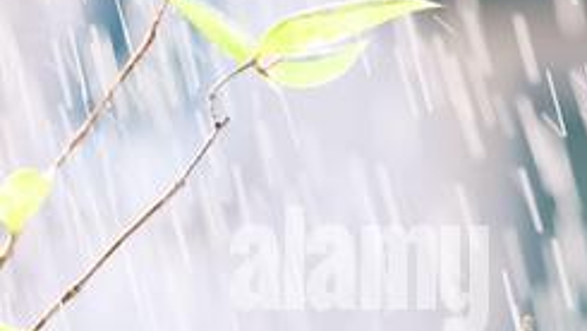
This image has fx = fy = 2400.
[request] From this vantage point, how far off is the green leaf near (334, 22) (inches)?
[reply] approx. 30.2 inches
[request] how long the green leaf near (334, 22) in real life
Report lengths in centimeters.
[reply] approx. 5.9 centimeters
